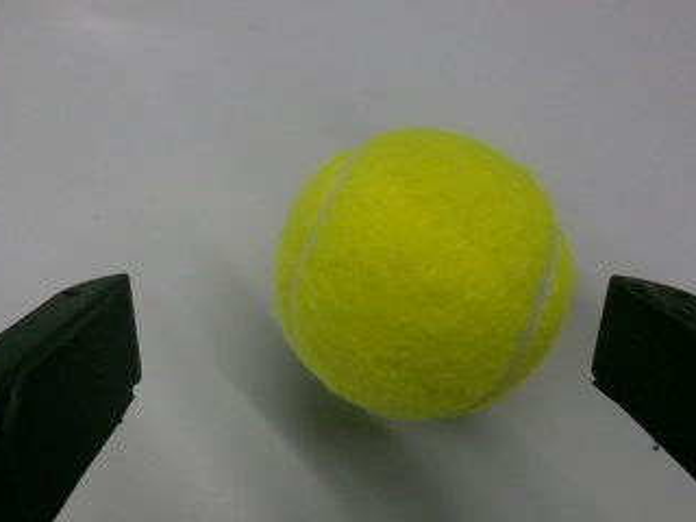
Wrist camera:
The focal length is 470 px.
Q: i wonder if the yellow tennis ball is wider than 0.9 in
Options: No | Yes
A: Yes
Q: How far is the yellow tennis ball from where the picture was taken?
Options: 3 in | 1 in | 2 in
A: 3 in
